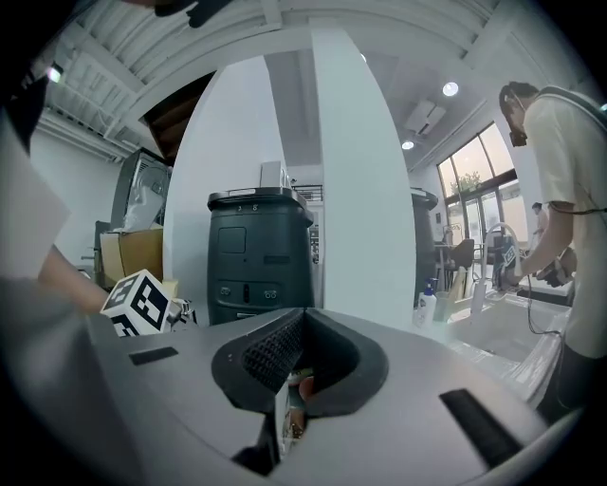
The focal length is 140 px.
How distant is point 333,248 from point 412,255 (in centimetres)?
18.4

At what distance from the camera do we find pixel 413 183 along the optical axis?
432.3 cm

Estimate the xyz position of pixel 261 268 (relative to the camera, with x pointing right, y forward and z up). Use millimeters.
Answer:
(-198, 633, -134)

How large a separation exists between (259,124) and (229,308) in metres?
2.173

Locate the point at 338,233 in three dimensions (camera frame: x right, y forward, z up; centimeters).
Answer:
(7.0, 29.4, 1.2)

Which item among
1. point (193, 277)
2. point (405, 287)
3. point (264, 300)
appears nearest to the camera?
point (405, 287)

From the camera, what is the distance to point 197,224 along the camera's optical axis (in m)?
0.784

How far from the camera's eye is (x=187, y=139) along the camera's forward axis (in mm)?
632

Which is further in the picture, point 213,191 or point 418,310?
point 213,191

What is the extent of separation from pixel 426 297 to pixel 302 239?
566 mm

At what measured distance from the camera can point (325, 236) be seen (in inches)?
11.68

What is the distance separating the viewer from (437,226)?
3.069m

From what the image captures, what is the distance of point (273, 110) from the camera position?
2.184m

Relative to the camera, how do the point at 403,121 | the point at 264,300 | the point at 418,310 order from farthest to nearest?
the point at 403,121 > the point at 264,300 > the point at 418,310

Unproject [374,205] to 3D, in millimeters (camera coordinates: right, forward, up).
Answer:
(152, 290, 73)

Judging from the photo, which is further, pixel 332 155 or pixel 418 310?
pixel 418 310

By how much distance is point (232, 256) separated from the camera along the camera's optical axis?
2.108 ft

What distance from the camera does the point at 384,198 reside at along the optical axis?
28.9cm

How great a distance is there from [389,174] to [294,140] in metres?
5.245

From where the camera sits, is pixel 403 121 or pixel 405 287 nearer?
pixel 405 287

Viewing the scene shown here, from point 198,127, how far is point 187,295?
3.476ft

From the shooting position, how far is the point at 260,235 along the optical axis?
2.120ft

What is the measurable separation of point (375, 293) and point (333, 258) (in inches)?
4.77
